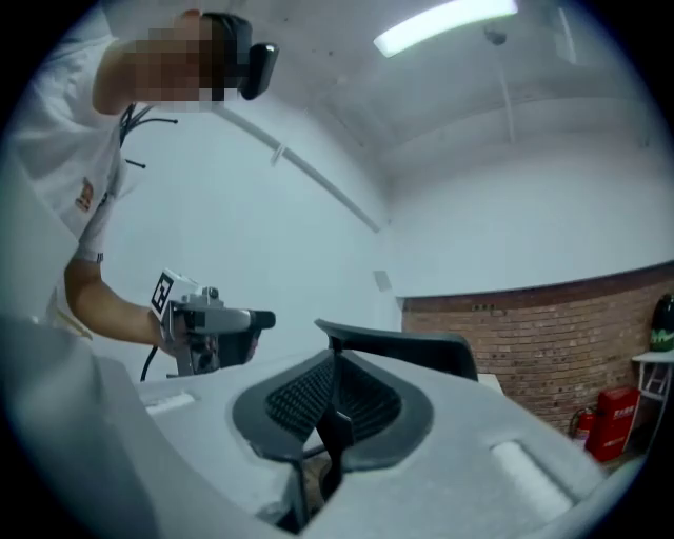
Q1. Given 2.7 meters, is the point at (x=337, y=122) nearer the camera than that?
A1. Yes.

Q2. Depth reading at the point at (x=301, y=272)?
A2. 1.07 meters.

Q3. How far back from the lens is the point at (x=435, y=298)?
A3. 1.48 meters.

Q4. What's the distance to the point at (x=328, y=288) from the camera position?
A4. 1.22 meters.

